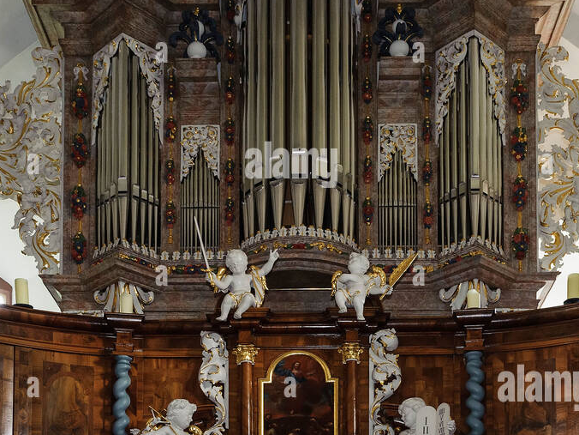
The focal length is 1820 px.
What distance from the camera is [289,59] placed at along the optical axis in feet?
61.8

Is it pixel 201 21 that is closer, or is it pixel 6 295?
pixel 201 21

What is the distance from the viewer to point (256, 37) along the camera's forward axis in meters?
19.0

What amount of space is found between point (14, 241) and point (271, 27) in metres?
8.32

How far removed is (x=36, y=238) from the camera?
18707mm

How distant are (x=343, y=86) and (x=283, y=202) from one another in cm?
152

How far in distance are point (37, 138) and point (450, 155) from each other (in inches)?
172

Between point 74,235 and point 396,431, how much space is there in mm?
4108

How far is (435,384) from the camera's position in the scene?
56.3ft

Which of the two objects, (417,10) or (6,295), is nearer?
(417,10)

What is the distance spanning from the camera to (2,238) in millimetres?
25991

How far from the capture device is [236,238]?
60.8 ft

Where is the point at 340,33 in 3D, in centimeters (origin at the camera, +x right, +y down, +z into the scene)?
(53, -192, 1896)

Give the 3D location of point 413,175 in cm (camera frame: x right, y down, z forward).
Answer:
(128, -44, 1882)

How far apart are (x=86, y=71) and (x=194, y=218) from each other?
2.14 metres

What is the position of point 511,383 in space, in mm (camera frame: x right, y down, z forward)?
(2066, 1537, 16884)

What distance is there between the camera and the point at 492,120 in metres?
18.8

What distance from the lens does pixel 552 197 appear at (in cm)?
1873

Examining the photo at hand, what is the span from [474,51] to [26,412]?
607 cm

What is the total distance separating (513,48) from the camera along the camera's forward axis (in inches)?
763
